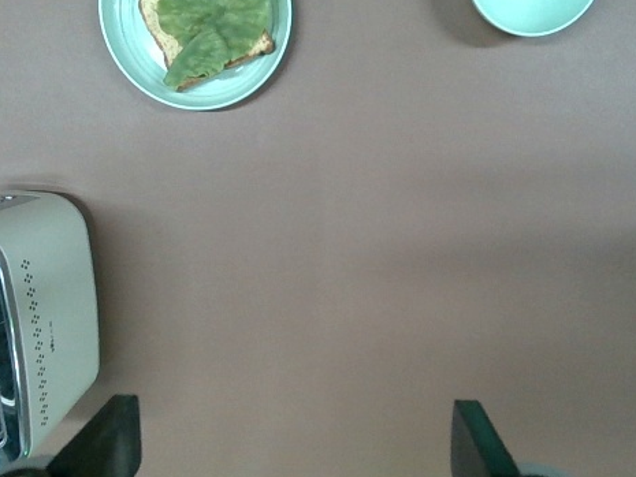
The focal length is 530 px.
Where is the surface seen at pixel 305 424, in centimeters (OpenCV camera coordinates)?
(-1.6, 23.6, 67.5)

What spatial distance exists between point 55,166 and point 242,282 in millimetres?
250

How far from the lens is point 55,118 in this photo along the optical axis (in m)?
0.59

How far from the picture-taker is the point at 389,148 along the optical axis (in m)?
0.59

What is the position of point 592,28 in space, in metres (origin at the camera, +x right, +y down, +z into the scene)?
(0.296, -0.227, 0.556)

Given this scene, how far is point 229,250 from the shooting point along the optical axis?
24.55 inches

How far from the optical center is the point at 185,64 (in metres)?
0.54

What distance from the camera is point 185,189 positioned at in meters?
0.61

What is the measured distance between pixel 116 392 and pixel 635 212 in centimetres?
66.2

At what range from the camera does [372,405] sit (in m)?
0.67

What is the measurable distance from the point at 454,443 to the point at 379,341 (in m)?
0.50

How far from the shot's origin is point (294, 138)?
1.940ft

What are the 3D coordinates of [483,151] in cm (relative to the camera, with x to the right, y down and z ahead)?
(18.6, -9.8, 59.0)

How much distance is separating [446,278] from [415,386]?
5.68 inches

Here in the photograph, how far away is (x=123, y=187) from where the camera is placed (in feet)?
2.00

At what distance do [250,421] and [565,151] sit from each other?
0.50 metres

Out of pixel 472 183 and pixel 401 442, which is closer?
pixel 472 183

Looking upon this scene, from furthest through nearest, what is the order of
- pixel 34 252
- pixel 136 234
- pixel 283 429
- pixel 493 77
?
1. pixel 283 429
2. pixel 136 234
3. pixel 493 77
4. pixel 34 252

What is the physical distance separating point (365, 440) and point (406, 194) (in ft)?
1.05

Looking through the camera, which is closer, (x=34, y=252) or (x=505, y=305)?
(x=34, y=252)

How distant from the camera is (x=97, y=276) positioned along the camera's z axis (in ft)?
2.08

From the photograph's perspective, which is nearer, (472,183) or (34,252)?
(34,252)

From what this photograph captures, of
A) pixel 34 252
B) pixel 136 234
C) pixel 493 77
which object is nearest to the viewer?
pixel 34 252
